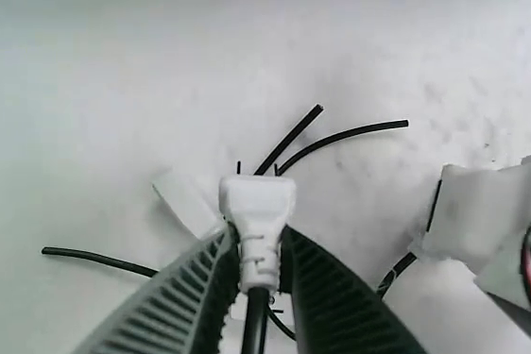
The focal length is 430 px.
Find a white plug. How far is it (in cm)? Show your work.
Pixel: (257, 203)
Edges: (257, 177), (257, 286)
Span in pixels = 286 - 177 = 109 px
Real span ≈ 3.3 cm
Depth = focal length * real span / span in pixels = 430 * 3.3 / 109 = 13.0 cm
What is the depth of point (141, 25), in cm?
32.9
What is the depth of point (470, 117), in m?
0.288
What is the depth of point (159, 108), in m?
0.312
